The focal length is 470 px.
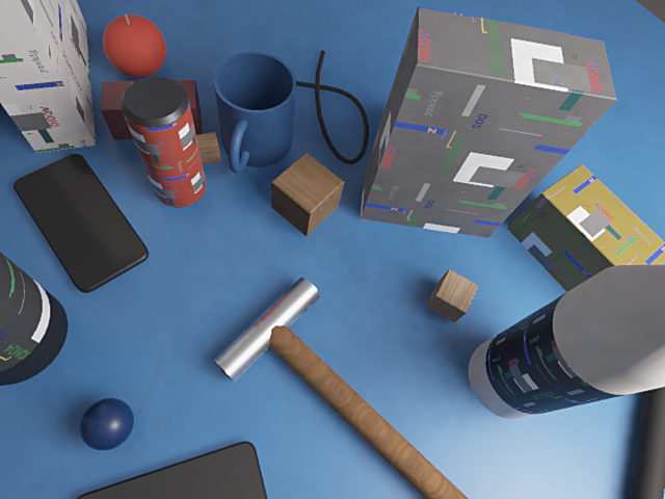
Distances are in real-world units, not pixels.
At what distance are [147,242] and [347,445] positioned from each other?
27.2 cm

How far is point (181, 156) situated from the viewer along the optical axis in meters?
0.418

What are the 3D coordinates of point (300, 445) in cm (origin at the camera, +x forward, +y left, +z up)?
(40.8, 2.7, -16.9)

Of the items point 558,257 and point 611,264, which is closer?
point 611,264

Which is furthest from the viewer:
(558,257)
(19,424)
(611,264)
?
(558,257)

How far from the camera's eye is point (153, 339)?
430 millimetres

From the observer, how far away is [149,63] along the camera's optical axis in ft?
1.725

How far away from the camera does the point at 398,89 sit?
14.91 inches

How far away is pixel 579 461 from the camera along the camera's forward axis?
1.414 feet

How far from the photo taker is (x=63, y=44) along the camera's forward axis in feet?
1.499

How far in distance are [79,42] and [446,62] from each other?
42.6 cm

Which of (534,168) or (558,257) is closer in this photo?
(534,168)

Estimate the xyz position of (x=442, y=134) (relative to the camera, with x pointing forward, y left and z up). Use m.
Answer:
(0.378, -0.088, 0.092)

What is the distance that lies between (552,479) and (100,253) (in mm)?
465

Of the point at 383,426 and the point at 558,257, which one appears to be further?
the point at 558,257

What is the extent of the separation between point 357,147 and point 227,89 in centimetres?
15.9

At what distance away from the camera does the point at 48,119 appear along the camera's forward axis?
0.461 metres

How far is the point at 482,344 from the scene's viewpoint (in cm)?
45.5

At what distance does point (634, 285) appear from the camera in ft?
0.879

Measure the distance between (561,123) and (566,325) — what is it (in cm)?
15.4

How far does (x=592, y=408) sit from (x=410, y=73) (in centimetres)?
35.9

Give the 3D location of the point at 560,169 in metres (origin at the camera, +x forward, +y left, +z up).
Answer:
(0.577, -0.279, 0.097)

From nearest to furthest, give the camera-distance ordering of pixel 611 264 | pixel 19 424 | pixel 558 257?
pixel 19 424 < pixel 611 264 < pixel 558 257
